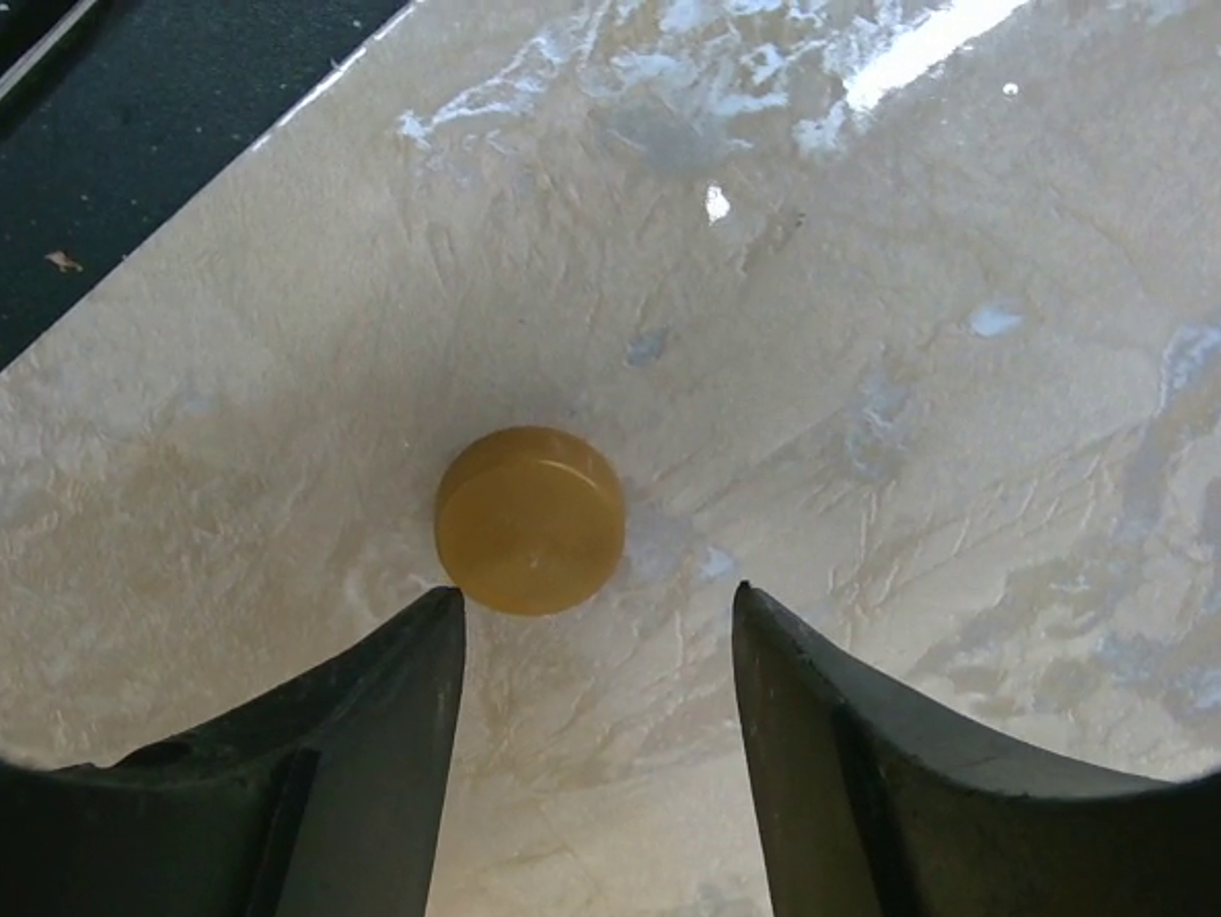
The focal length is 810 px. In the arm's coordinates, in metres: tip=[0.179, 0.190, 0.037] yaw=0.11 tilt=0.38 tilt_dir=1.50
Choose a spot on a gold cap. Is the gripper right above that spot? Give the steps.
Gold cap: pixel (529, 504)
Where the gripper would land: (588, 542)
Offset right in the image: about -0.011 m
Offset up in the image: about 0.009 m
Image right, in the arm's axes = (cos(yaw), sin(yaw)) = (cos(0.11), sin(0.11)) = (0.994, 0.110)
Image up, in the arm's axes = (-sin(yaw), cos(yaw)) = (-0.110, 0.994)
Move = offset right * image right + offset up * image up = -0.011 * (0.994, 0.110) + 0.009 * (-0.110, 0.994) = (-0.012, 0.008) m
New position = tip + move = (0.179, 0.190) + (-0.012, 0.008) = (0.167, 0.198) m
Distance to move = sqrt((-0.012)^2 + 0.008^2) = 0.014 m
Lined up (within 0.02 m)? 0.014 < 0.02, so yes
